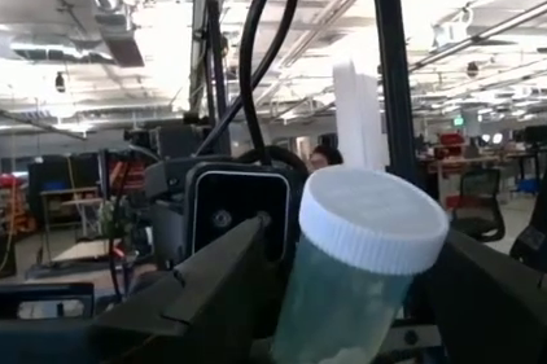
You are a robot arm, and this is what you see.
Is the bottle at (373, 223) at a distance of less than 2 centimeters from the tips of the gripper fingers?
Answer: No
